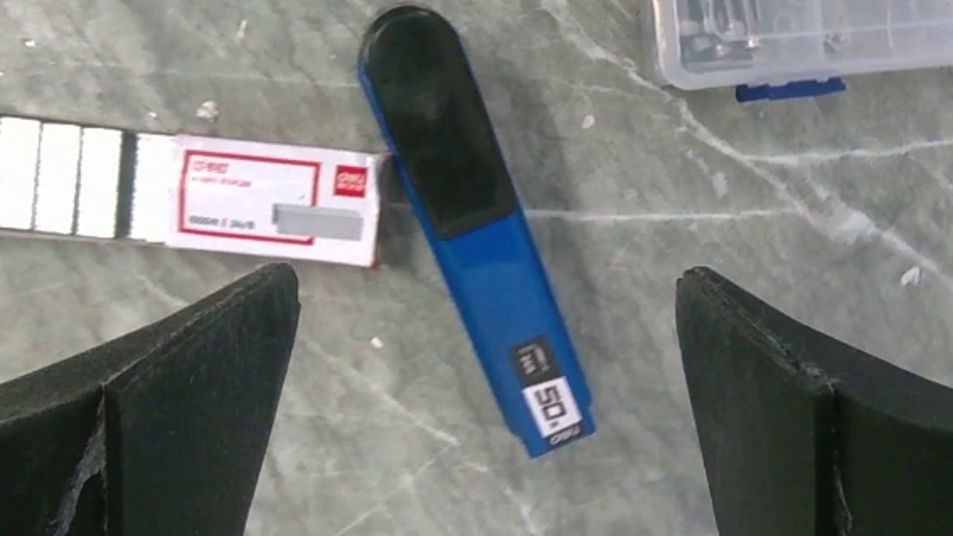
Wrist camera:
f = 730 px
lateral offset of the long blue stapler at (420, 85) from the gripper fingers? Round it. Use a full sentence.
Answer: The left/right displacement of the long blue stapler relative to the tool tip is 0.02 metres to the left.
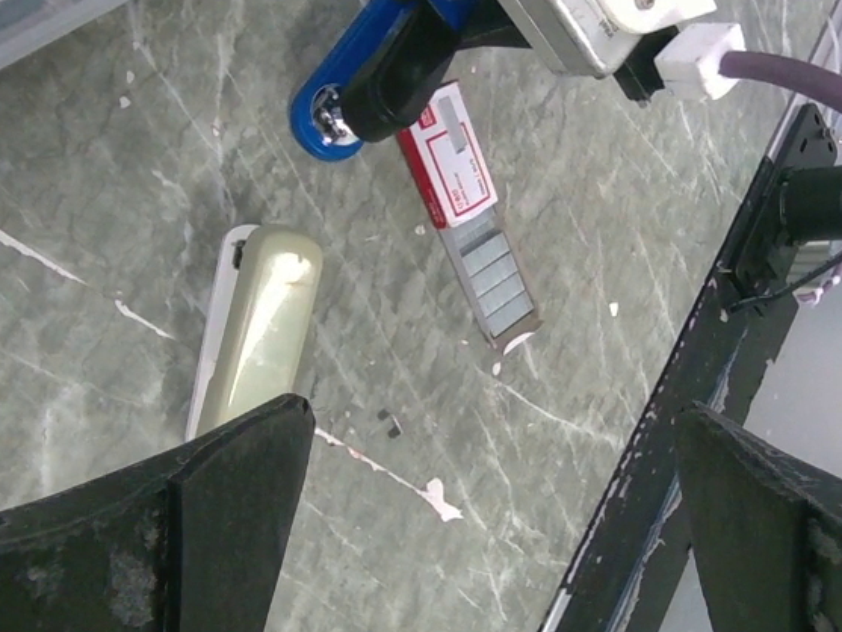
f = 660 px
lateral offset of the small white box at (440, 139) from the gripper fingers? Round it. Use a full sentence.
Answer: The left/right displacement of the small white box at (440, 139) relative to the tool tip is 0.04 metres to the left.
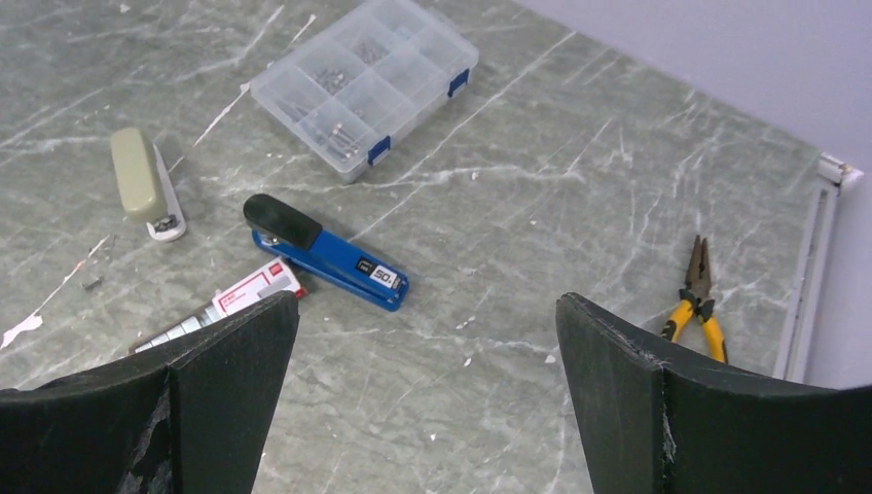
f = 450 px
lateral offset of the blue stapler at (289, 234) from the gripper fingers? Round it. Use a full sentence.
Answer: The left/right displacement of the blue stapler relative to the tool tip is 0.12 metres to the left.
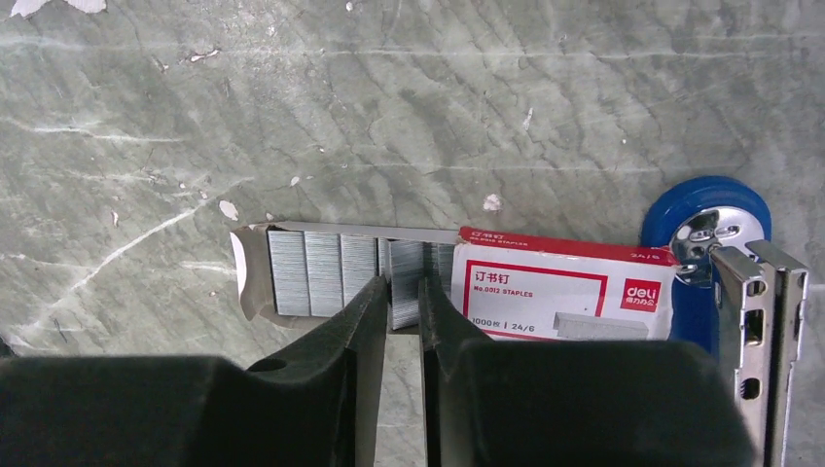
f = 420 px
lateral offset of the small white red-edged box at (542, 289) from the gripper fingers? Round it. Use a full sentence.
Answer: The left/right displacement of the small white red-edged box relative to the tool tip is 0.05 metres to the right.
